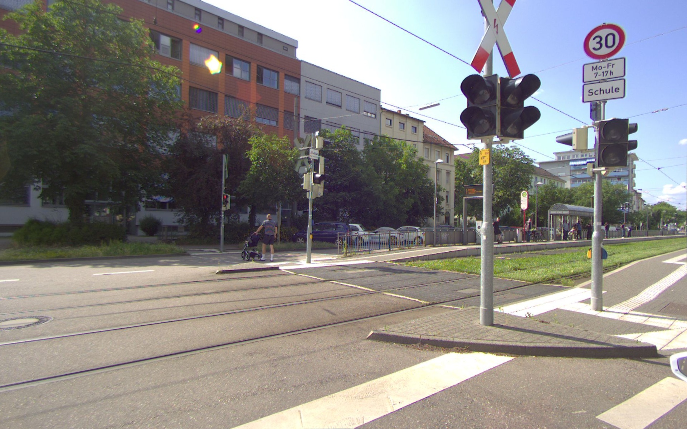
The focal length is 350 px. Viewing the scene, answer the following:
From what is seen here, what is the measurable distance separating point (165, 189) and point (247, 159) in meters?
6.12

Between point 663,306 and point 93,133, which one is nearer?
point 663,306

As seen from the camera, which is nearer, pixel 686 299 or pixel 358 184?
pixel 686 299

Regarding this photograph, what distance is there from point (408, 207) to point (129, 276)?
29.5 meters

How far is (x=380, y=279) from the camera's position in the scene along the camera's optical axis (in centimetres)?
884

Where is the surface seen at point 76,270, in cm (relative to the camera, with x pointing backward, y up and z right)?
(-966, -142, -740)

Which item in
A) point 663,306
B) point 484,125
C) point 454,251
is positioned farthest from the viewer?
point 454,251

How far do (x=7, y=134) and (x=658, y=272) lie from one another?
84.8 ft

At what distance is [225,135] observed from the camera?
23972mm

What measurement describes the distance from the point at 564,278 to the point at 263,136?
17.8 m

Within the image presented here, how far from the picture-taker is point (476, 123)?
14.7ft

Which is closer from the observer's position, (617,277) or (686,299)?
(686,299)

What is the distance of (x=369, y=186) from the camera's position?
1145 inches

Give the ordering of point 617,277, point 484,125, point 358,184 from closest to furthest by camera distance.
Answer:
point 484,125 < point 617,277 < point 358,184

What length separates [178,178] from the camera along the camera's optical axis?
2257 cm

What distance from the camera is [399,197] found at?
34510 mm

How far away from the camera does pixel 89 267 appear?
1049cm

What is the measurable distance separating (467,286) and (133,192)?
2383 centimetres

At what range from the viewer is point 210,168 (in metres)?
22.3

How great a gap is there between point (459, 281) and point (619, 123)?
457cm

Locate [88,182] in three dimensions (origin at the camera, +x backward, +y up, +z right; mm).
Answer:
(-17911, 1709, -13101)

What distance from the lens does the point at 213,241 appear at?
23.5 meters

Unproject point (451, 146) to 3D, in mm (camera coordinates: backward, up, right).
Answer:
(-66478, 12861, 19785)
